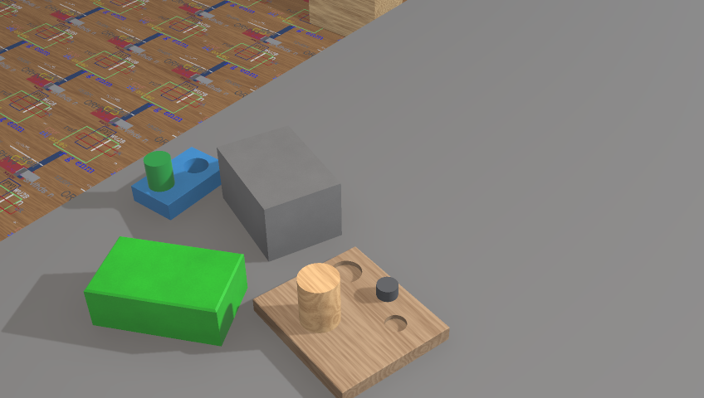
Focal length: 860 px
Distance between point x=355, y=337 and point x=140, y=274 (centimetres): 14
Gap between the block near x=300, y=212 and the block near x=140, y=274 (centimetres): 3
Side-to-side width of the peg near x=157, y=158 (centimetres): 2
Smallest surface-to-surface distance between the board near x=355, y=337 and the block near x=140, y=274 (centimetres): 1
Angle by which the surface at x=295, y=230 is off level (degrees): 90
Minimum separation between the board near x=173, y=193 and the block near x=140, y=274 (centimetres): 6
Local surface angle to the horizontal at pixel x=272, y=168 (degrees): 0
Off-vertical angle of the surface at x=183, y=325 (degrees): 0
